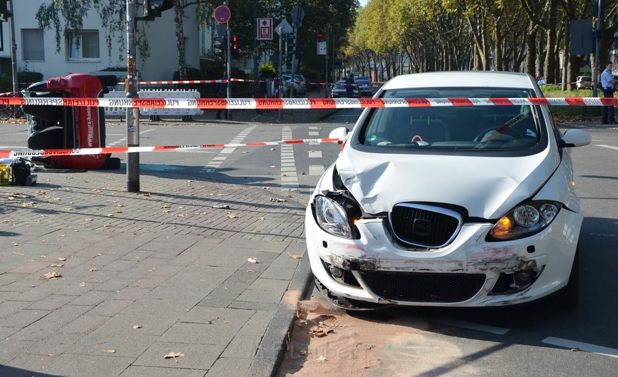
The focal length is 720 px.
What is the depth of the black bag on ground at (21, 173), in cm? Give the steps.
Opposite edges: (20, 161), (20, 186)
Actual size: about 34.6 cm
Apparent size = 186 - 161 = 25 px
Distance from the camera = focal length * actual size / apparent size = 720 * 34.6 / 25 = 996.5 cm
